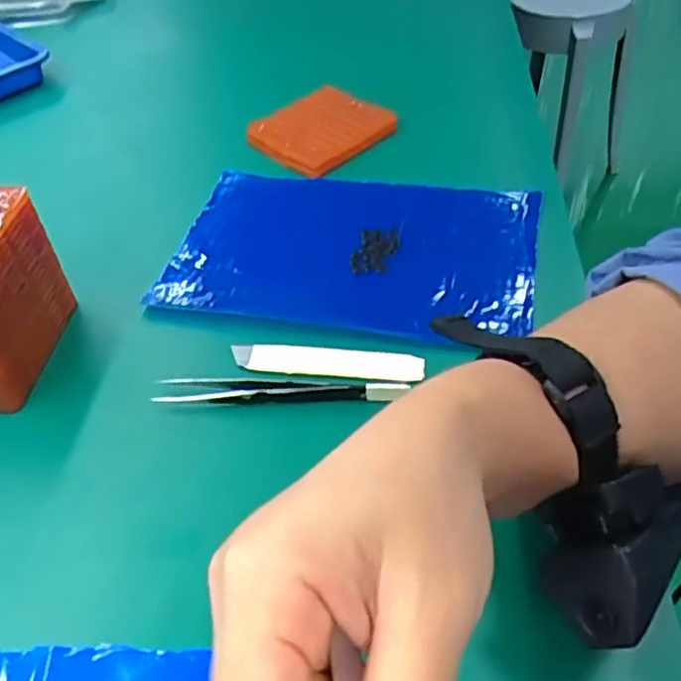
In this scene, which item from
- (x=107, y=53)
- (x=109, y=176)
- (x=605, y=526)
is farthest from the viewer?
(x=107, y=53)

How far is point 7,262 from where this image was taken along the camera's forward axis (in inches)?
12.82

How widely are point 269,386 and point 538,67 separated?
4.363 ft

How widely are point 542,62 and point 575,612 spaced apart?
55.69 inches

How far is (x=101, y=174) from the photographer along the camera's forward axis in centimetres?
50.7

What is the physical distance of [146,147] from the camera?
20.19 inches

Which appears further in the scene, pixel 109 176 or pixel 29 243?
pixel 109 176

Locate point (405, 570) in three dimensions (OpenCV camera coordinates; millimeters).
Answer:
(15, 53, 150)

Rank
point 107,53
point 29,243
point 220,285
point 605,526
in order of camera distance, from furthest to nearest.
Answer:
point 107,53
point 220,285
point 29,243
point 605,526

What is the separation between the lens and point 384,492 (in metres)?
0.159

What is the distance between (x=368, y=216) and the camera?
42.2 cm

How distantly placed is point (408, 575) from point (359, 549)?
0.013m

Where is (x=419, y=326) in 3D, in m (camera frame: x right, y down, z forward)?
(0.043, -0.008, 0.357)

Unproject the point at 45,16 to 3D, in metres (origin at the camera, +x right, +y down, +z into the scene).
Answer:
(-0.327, -0.359, 0.723)

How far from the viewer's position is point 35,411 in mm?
336

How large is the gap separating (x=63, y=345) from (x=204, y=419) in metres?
0.115

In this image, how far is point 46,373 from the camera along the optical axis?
36.0 centimetres

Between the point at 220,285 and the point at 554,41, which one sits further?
the point at 554,41

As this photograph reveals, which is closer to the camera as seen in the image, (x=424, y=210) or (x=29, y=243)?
(x=29, y=243)

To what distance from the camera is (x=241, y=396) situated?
32.5 centimetres

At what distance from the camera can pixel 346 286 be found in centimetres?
38.9

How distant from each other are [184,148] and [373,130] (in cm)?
14.6

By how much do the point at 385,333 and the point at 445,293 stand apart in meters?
0.049
